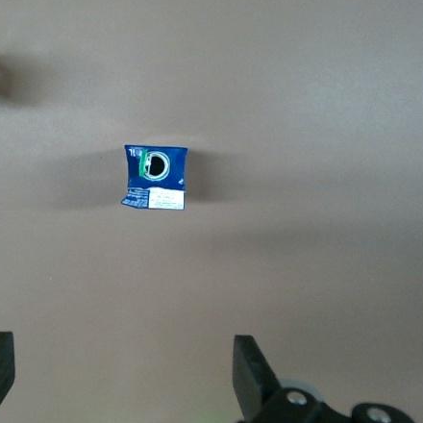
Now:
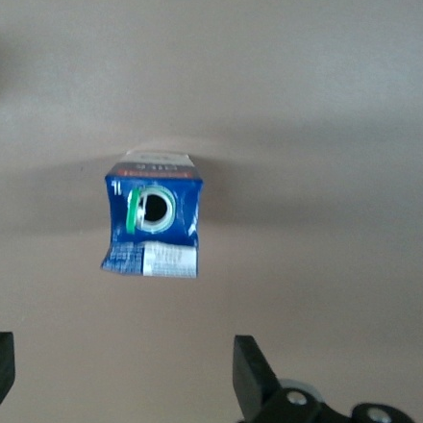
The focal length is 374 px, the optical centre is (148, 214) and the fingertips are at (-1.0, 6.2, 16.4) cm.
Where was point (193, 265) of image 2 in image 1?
[181, 203]
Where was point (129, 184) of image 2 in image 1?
[140, 149]
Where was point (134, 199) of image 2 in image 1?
[143, 158]
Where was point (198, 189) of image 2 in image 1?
[185, 154]
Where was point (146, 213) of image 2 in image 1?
[151, 169]
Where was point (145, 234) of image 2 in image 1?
[150, 182]
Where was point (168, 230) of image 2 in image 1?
[165, 179]
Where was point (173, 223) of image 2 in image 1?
[168, 175]
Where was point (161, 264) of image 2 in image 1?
[161, 201]
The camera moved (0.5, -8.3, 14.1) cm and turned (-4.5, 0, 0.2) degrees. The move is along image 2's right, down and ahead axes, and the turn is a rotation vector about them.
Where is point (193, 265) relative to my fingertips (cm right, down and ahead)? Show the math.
Match in image 1: (181, 203)
Lens distortion: small
With the camera's turn undone = (181, 203) rotated by (4.5, 0, -0.2) degrees = (181, 173)
Shift in y = 173 - 265 = -92 px
Pixels from centre = 173 - 214 = -41 px
Depth = (focal length * move down - pixels from centre * move ahead) / shift = (374 * (-8.3) - (-41) * 14.1) / (-92) = (-3104.2 - (-578.1)) / (-92) = -2526.1 / (-92) = 27.5 cm
Right of the camera = (x - centre x) * depth / focal length = (193 - 148) * 27.5 / 374 = 3.3 cm
Down from the camera = (y - centre y) * depth / focal length = (265 - 214) * 27.5 / 374 = 3.8 cm
Offset = (right, down, depth) - fingertips = (3.3, 3.8, 27.5) - (-1.0, 6.2, 16.4) = (4.3, -2.4, 11.1) cm
If I closed now, would that point be between the fingertips? no
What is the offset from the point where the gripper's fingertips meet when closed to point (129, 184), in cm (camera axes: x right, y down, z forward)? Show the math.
Match in image 1: (140, 149)
Lens distortion: small
With the camera's turn undone = (140, 149) rotated by (4.5, 0, -0.2) degrees = (140, 118)
Shift in y = 118 - 184 = -66 px
Pixels from centre = 118 - 214 = -96 px
Depth = (focal length * move down - pixels from centre * move ahead) / shift = (374 * (-8.3) - (-96) * 14.1) / (-66) = (-3104.2 - (-1353.6)) / (-66) = -1750.6 / (-66) = 26.5 cm
Right of the camera = (x - centre x) * depth / focal length = (129 - 148) * 26.5 / 374 = -1.3 cm
Down from the camera = (y - centre y) * depth / focal length = (184 - 214) * 26.5 / 374 = -2.1 cm
Offset = (right, down, depth) - fingertips = (-1.3, -2.1, 26.5) - (-1.0, 6.2, 16.4) = (-0.3, -8.3, 10.1) cm
If I closed now, would that point be between the fingertips? no
